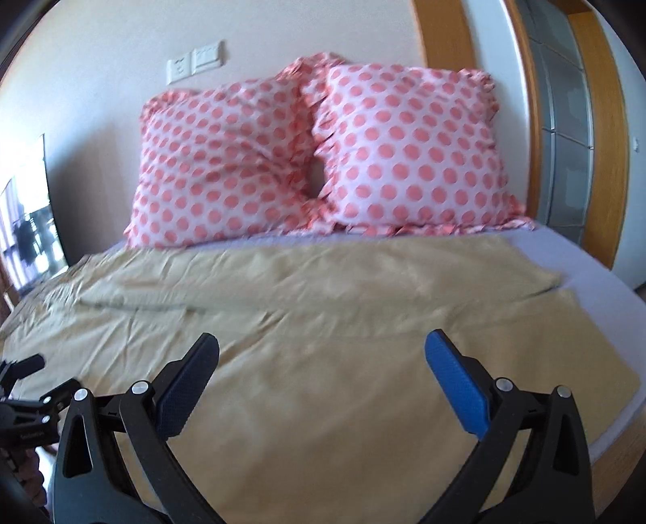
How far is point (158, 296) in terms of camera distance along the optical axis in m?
0.251

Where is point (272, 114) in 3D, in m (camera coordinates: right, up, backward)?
(-0.107, 0.313, -0.452)

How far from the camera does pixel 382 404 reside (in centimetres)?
14.4

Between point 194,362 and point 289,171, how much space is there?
0.498 metres

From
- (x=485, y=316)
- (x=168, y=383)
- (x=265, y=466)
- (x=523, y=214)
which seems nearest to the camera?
(x=168, y=383)

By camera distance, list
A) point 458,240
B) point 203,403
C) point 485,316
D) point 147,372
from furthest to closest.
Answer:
point 458,240 → point 485,316 → point 147,372 → point 203,403

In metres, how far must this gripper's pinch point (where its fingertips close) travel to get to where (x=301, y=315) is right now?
0.103

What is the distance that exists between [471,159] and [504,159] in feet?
1.036

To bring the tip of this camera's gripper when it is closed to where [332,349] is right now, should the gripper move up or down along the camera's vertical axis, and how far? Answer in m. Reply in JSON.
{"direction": "down", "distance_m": 0.034}

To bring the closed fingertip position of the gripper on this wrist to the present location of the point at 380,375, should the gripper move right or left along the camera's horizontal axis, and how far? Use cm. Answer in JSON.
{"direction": "right", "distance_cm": 4.2}

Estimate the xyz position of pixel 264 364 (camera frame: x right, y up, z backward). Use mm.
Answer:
(-46, -82, -183)

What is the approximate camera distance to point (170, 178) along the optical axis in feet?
1.460

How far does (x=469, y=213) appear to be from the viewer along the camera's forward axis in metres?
0.389

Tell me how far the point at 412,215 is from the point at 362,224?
8.9 cm

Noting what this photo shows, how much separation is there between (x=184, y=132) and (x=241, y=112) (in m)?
0.143

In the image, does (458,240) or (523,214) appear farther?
(523,214)

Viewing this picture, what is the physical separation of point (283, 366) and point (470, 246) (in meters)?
0.320

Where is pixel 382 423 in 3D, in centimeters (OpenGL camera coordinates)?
(3.8, -10.3, -13.0)

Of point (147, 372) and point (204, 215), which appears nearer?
point (147, 372)

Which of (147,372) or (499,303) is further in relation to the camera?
(499,303)

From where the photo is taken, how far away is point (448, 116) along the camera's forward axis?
1.217 feet

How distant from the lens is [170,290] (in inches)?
10.26

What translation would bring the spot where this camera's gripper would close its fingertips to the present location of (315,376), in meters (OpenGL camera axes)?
(-0.006, -0.049, -0.042)

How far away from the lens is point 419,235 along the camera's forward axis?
0.405 metres

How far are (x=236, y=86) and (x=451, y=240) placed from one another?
1.775 feet

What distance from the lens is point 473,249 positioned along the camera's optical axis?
327 millimetres

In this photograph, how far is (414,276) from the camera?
273 millimetres
